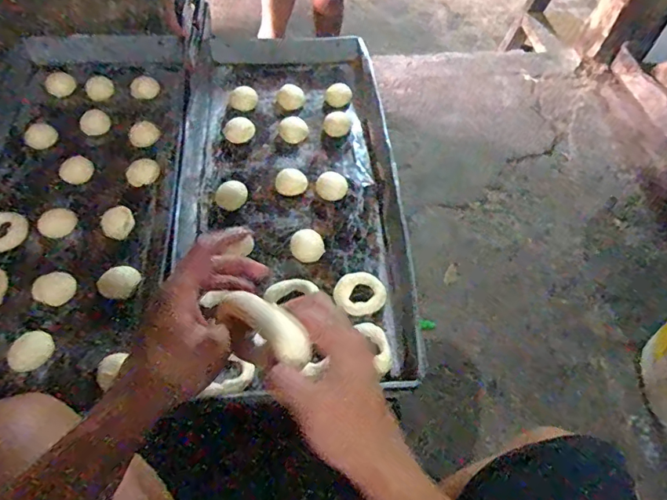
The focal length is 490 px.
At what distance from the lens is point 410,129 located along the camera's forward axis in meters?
1.250

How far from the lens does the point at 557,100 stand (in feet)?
4.341

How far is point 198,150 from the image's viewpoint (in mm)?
998

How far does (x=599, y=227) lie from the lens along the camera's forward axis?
3.657ft

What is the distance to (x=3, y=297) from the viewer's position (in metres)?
0.840

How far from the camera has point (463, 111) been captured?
129.5 centimetres

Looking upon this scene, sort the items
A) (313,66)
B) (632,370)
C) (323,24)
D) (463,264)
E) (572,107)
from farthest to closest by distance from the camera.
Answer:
1. (323,24)
2. (572,107)
3. (313,66)
4. (463,264)
5. (632,370)

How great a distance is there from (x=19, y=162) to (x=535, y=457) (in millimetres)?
1057

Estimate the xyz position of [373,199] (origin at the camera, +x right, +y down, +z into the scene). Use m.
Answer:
(0.079, -0.098, 0.952)

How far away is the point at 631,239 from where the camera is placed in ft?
3.582

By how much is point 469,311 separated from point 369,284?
26.8 cm

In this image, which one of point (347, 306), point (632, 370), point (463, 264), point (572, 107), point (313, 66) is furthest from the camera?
point (572, 107)

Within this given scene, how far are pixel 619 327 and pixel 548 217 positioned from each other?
0.288m

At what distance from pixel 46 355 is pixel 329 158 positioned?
23.92 inches

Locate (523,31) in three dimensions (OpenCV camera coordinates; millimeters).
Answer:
(743, -853, 1880)

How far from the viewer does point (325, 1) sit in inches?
73.28

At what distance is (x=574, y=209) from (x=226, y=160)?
2.628 feet

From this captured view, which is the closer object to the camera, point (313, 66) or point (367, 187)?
point (367, 187)

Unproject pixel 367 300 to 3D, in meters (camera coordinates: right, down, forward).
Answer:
(0.058, 0.084, 0.827)

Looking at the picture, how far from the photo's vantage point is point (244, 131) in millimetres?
1032

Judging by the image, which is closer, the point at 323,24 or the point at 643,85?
the point at 643,85

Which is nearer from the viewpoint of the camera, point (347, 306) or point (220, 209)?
point (347, 306)

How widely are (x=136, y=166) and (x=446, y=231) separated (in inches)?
26.01
